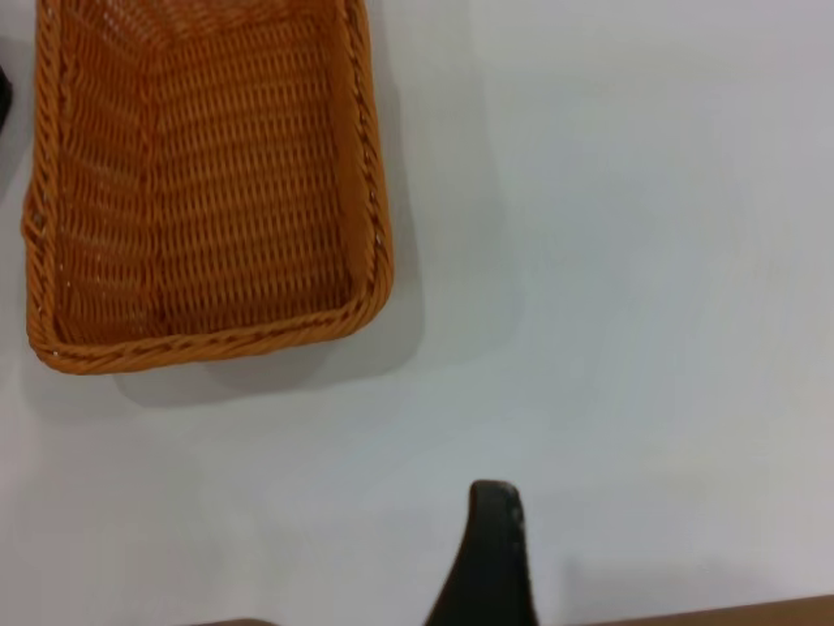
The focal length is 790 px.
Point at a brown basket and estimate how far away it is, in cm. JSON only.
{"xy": [196, 183], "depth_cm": 52.9}
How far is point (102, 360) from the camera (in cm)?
40.4
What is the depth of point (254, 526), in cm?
45.9
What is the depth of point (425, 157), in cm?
51.4
